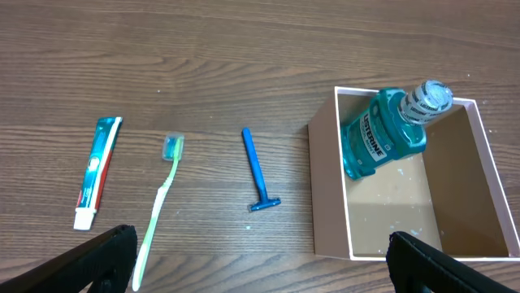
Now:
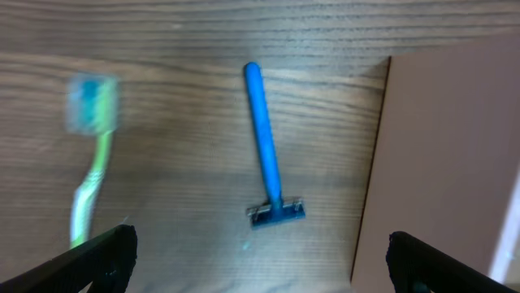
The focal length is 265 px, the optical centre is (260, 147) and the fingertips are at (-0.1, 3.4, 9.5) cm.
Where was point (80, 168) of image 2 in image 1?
[160, 181]
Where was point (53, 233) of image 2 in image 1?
[139, 218]
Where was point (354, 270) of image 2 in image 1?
[315, 244]
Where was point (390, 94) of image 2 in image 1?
[309, 137]
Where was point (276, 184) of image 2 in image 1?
[262, 183]
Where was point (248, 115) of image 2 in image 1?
[245, 153]
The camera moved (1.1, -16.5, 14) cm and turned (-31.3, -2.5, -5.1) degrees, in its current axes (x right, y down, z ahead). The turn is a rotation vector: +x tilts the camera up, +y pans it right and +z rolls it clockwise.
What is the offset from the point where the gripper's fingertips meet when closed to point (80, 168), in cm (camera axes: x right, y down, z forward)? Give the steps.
Match in image 1: (160, 181)
Lens distortion: small
Without the rotation = (160, 181) rotated by (31.3, 2.5, 5.1) degrees = (169, 20)
Shift in y = 20 − 168 = -148 px
Pixels from centre = 20 − 147 = -127 px
Depth = (focal length × move down − pixels from centre × move ahead) ÷ shift = (265 × (-16.5) − (-127) × 14) ÷ (-148) = (-4372.5 − (-1778)) ÷ (-148) = -2594.5 ÷ (-148) = 17.5 cm
Right of the camera ≈ -12.1 cm
Down from the camera ≈ 1.4 cm
From the fingertips = (right, down, depth) − fingertips = (-12.1, 1.4, 17.5) − (-0.1, 3.4, 9.5) = (-12.0, -2.0, 8.0) cm
Is that point where the fingertips would close? no
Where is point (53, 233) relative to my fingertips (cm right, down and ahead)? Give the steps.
Match in image 1: (139, 218)
Lens distortion: small
Without the rotation = (139, 218) rotated by (31.3, 2.5, 5.1) degrees = (152, 59)
Shift in y = 59 − 233 = -174 px
Pixels from centre = 59 − 147 = -88 px
Depth = (focal length × move down − pixels from centre × move ahead) ÷ shift = (265 × (-16.5) − (-88) × 14) ÷ (-174) = (-4372.5 − (-1232)) ÷ (-174) = -3140.5 ÷ (-174) = 18.0 cm
Right of the camera ≈ -14.3 cm
Down from the camera ≈ 6.0 cm
From the fingertips = (right, down, depth) − fingertips = (-14.3, 6.0, 18.0) − (-0.1, 3.4, 9.5) = (-14.2, 2.6, 8.5) cm
Is that point where the fingertips would close? no
